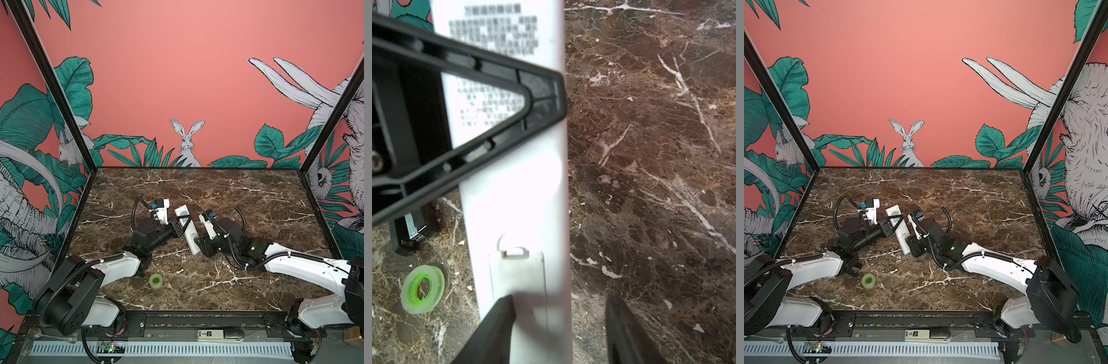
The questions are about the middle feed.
farther from viewpoint the surface at <518, 64> vs the surface at <653, 204>:
The surface at <653, 204>
nearer of the green tape roll at <422, 288> and the surface at <489, 231>:
The surface at <489, 231>
the surface at <527, 301> range from camera:
0.091 m
the surface at <710, 136> behind the surface at <610, 332> (depth):
0.168 m
